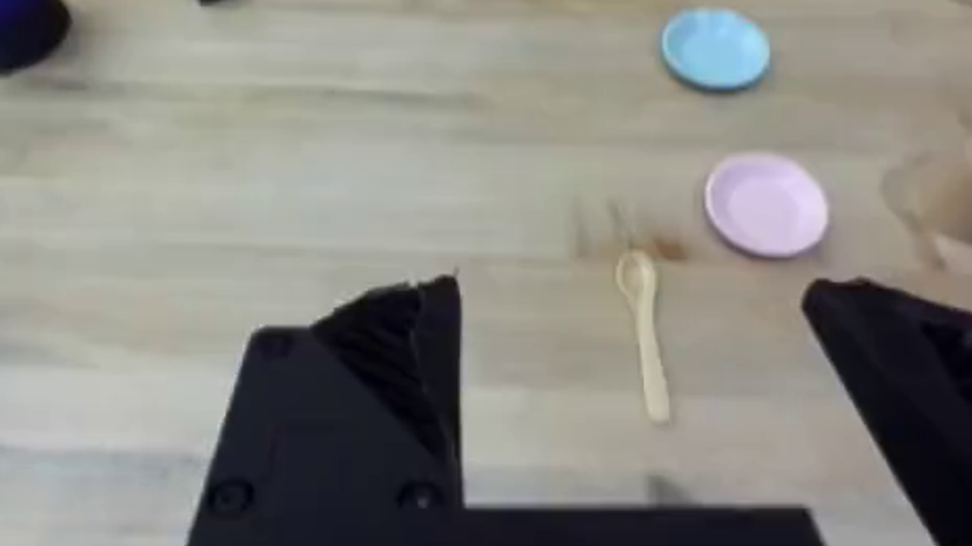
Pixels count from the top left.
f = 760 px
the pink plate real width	3.1 inches
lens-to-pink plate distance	19.8 inches
